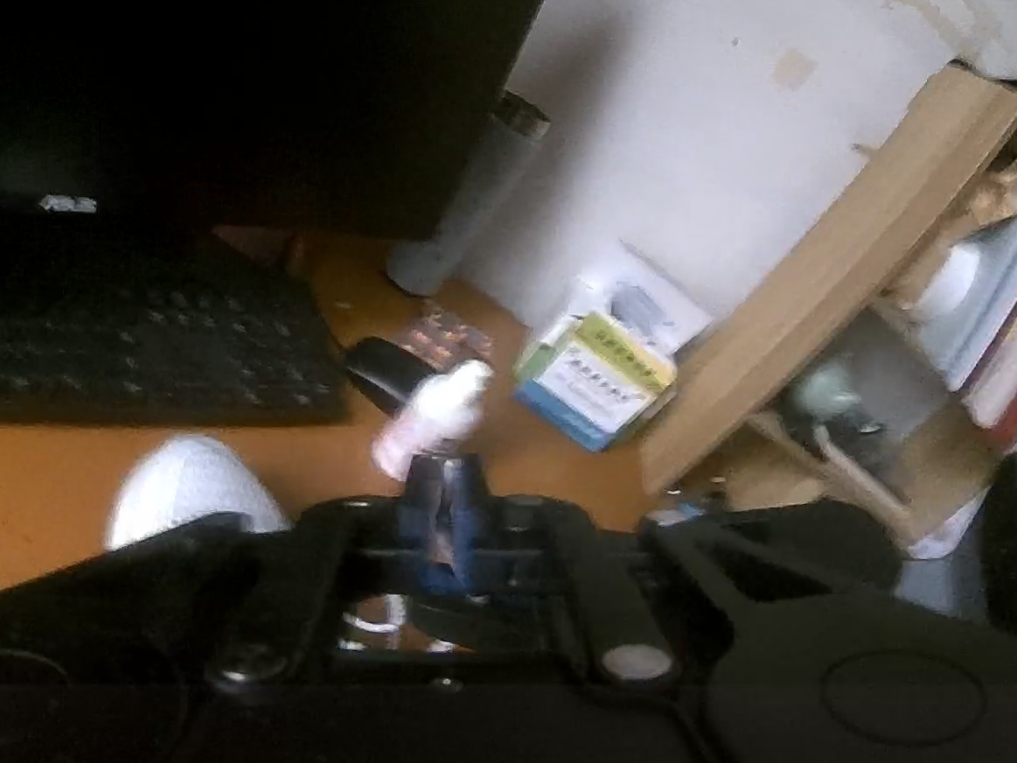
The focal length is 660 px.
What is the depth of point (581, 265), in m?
0.693
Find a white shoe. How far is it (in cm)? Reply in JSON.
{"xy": [192, 493], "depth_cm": 29.8}
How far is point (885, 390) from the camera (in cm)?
63.6
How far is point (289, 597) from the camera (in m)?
0.071
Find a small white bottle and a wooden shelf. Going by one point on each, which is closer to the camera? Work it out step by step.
Small white bottle: pixel (433, 410), depth ≈ 42.6 cm
Wooden shelf: pixel (879, 295), depth ≈ 47.2 cm
Depths: 42.6 < 47.2
Answer: small white bottle
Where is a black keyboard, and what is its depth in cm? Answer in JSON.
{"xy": [31, 339], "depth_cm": 33.7}
